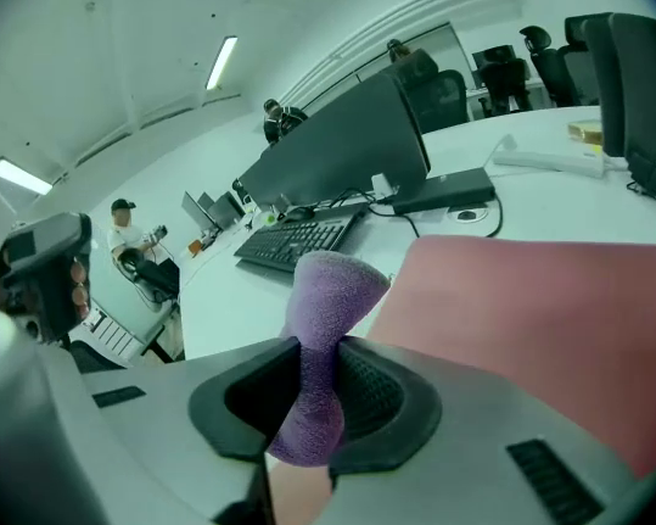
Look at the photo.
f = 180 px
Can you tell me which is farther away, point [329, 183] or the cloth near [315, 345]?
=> Point [329, 183].
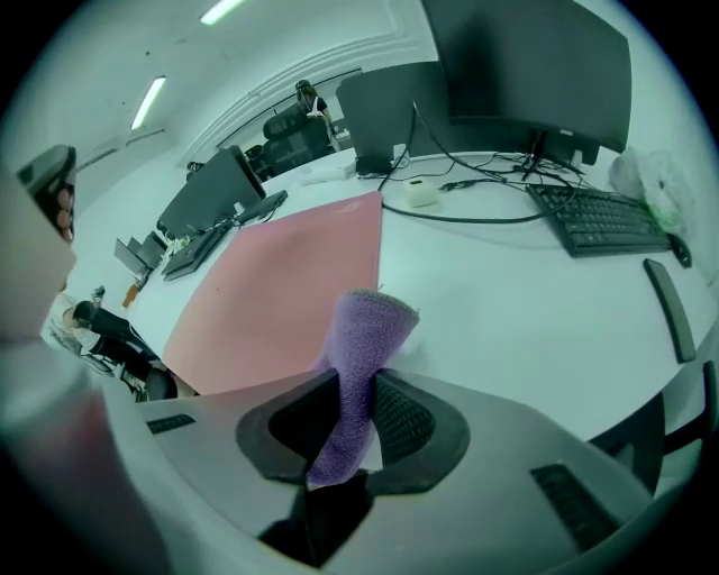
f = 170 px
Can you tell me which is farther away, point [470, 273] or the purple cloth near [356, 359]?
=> Point [470, 273].
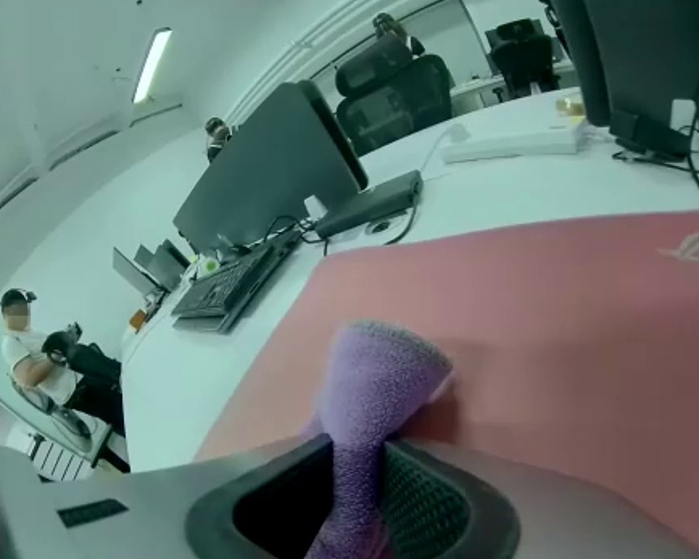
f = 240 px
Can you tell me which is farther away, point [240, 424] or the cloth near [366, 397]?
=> Point [240, 424].
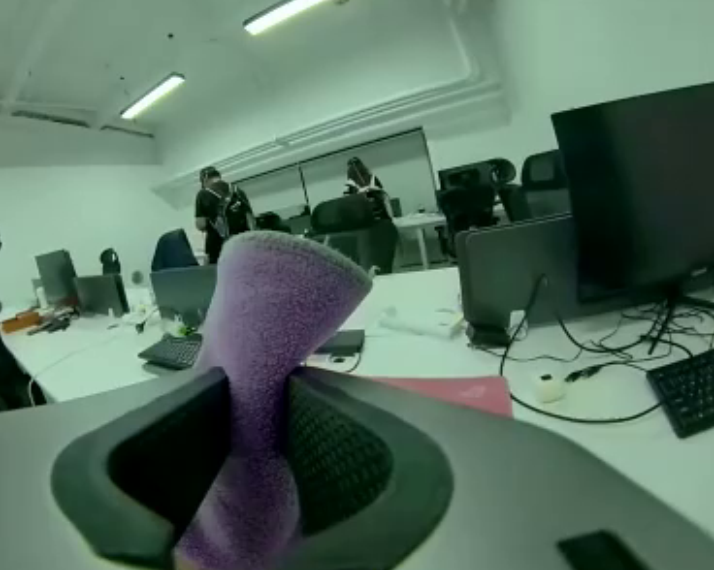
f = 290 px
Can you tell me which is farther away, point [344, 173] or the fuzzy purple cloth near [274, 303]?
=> Point [344, 173].
